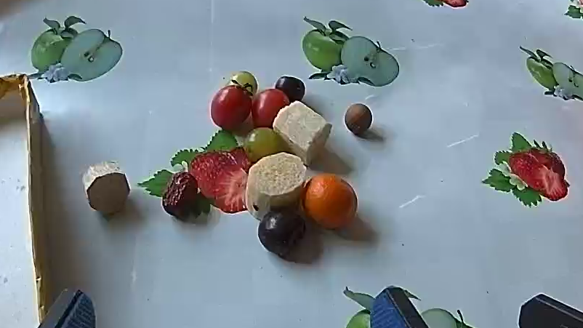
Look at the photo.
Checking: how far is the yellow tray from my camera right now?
27.2 cm
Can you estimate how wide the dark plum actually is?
2.8 cm
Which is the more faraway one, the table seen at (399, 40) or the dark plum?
the table
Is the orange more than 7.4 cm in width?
no
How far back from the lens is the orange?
26.7 cm
